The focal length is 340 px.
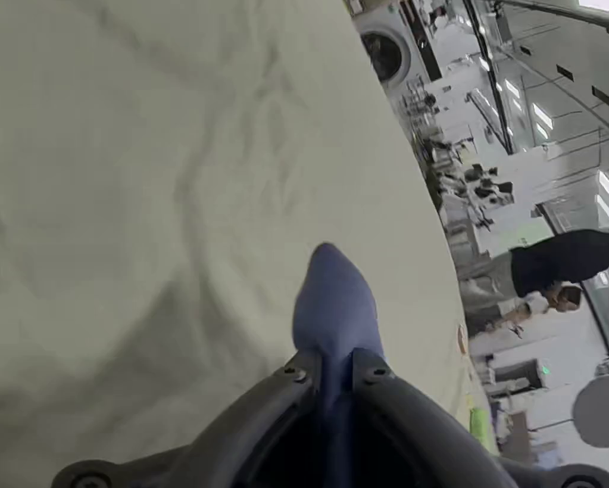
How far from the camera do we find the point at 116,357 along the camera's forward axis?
120 millimetres

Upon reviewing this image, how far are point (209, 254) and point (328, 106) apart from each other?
1.031ft

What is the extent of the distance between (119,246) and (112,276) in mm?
13

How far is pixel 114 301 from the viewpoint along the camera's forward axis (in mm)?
125

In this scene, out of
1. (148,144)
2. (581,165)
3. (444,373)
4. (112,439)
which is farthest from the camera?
(581,165)

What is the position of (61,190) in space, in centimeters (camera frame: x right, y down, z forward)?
(-9.6, -1.8, 11.0)

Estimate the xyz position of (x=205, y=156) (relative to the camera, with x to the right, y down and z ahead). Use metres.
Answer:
(-0.060, -0.051, 0.191)

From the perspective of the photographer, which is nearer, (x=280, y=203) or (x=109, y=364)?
(x=109, y=364)

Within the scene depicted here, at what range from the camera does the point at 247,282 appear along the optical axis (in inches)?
8.01

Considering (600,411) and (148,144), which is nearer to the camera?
(148,144)

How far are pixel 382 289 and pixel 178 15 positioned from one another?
376 mm

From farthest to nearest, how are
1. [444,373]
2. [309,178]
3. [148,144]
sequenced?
1. [444,373]
2. [309,178]
3. [148,144]

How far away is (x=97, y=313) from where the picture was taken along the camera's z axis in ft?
0.384

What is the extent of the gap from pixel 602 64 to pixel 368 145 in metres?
8.940

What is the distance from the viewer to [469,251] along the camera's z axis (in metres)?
6.050

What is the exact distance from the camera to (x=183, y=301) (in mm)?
158

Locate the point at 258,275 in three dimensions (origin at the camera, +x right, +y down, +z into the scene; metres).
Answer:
(-0.030, 0.020, 0.214)

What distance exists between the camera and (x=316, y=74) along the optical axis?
0.408 meters

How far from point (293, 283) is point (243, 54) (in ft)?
0.627

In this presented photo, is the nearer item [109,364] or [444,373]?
[109,364]

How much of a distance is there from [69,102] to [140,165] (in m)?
0.046

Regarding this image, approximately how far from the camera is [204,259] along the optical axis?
177 mm

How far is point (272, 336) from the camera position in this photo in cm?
21.2
